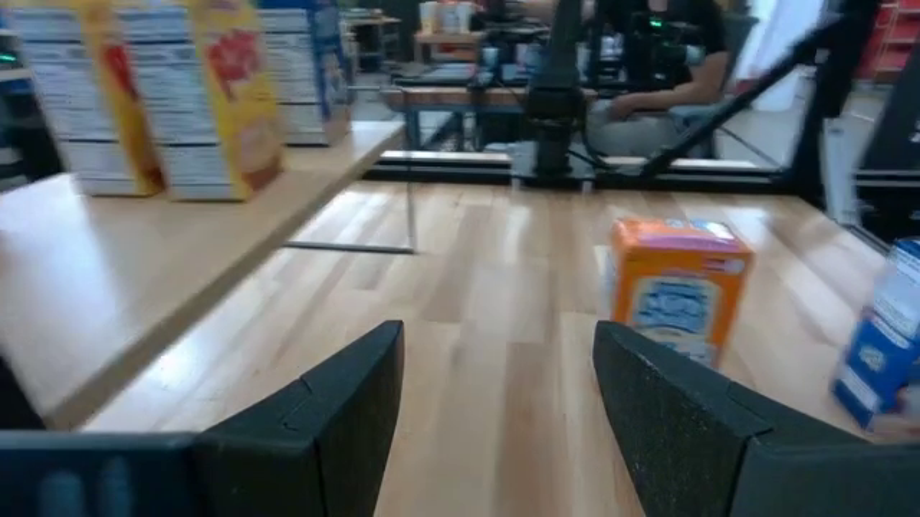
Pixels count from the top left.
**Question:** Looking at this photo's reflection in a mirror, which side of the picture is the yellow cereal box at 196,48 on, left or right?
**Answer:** right

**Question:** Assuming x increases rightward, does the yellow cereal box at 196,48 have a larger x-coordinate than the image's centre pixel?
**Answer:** no

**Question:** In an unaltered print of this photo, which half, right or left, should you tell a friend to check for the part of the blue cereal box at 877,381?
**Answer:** right

